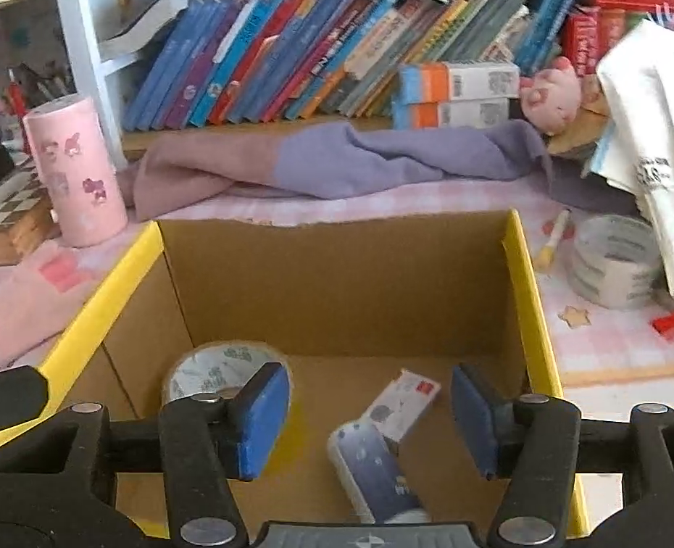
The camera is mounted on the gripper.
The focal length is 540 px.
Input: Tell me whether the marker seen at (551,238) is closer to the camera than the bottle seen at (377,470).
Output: No
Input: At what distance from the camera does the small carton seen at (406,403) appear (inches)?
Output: 12.8 in
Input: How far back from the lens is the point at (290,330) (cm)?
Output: 38.0 cm
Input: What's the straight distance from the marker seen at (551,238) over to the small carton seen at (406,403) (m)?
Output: 0.246 m
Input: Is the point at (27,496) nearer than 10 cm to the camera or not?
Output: Yes
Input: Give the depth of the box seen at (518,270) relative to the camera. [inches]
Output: 10.7 in
